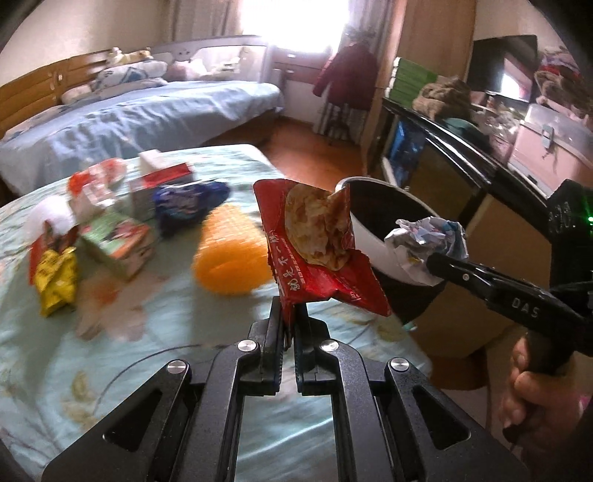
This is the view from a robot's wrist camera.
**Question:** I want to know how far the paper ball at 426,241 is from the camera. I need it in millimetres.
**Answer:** The camera is separated from the paper ball at 426,241 by 160 millimetres.

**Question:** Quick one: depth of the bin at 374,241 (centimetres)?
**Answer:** The camera sees the bin at 374,241 at a depth of 22.2 centimetres.

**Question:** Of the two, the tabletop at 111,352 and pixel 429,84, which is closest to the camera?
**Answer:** Checking the tabletop at 111,352 against pixel 429,84, the one with less depth is the tabletop at 111,352.

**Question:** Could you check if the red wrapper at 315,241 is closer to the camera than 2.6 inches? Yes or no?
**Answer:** No.

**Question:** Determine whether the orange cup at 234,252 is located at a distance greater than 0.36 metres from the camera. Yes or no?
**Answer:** No.

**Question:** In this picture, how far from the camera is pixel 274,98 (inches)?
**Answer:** The depth of pixel 274,98 is 58.2 inches.

